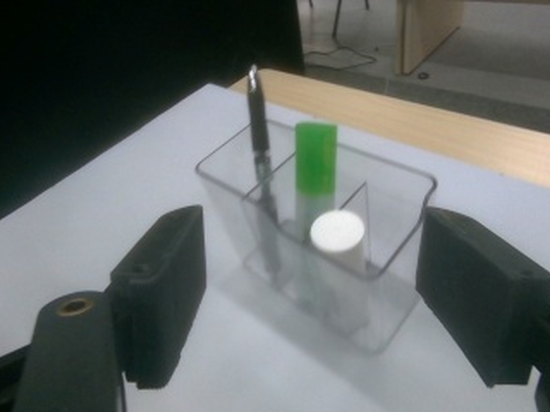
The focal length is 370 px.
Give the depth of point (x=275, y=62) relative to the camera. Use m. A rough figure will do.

1.26 m from the camera.

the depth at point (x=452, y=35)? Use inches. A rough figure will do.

About 74 in.

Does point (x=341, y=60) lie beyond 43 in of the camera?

Yes

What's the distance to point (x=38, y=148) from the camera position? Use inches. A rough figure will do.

Depth: 25 in.

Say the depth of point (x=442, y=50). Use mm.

About 1793 mm from the camera.

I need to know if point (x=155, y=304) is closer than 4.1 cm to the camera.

No

